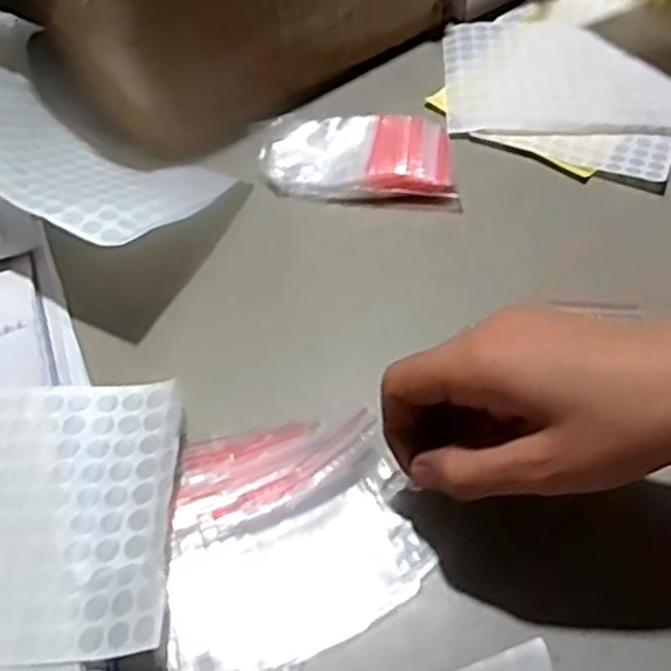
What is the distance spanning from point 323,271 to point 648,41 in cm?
31.2

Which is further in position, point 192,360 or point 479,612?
point 192,360

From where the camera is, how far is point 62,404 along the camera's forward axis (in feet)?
1.267

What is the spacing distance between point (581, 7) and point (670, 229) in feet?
0.738

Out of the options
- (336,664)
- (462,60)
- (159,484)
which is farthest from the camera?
(462,60)

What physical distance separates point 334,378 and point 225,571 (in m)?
0.112

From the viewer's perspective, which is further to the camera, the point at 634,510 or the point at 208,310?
the point at 208,310

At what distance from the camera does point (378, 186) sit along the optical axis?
46.5cm

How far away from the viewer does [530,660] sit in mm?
292

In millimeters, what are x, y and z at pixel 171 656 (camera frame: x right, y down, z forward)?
(-63, 124, 326)

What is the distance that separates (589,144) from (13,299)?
0.349m

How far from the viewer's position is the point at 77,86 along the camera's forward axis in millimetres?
541

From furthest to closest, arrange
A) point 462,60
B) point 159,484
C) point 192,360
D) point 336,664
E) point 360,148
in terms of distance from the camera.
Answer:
1. point 462,60
2. point 360,148
3. point 192,360
4. point 159,484
5. point 336,664

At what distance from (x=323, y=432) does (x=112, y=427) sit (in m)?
0.097

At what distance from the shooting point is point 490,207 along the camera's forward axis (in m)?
0.466

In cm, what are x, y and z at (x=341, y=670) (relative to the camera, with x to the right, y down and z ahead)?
(0.3, 13.0, 32.3)

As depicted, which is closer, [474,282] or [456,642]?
[456,642]

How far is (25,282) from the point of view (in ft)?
1.409

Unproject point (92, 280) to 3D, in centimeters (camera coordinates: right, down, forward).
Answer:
(-13.2, -3.1, 44.5)

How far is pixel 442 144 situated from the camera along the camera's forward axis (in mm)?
480

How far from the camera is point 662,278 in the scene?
0.443m

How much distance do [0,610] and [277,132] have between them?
0.295 metres

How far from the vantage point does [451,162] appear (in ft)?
1.573
